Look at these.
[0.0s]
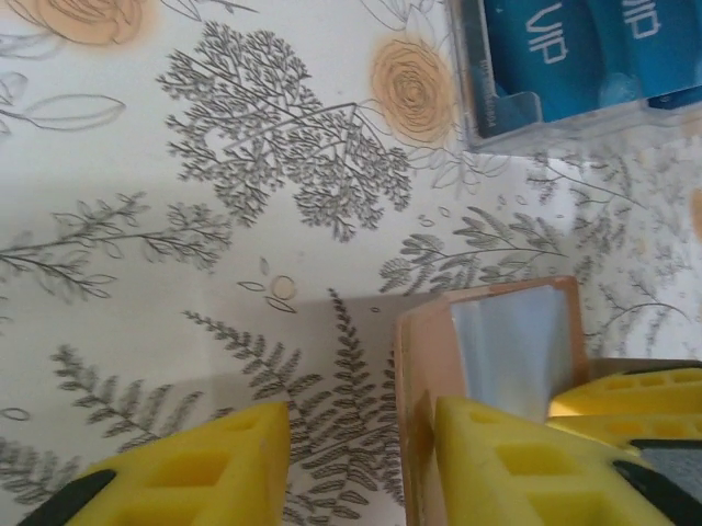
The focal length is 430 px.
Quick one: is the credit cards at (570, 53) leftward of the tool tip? No
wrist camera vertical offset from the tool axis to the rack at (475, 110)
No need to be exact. Up: 5 centimeters
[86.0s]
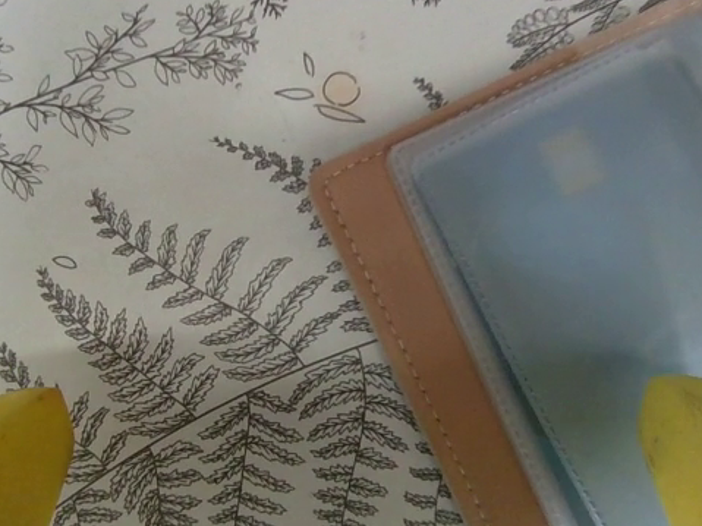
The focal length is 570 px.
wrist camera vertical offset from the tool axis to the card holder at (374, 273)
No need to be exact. Up: 1 centimeter
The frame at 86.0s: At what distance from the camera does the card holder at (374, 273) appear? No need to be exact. Approximately 11 centimeters
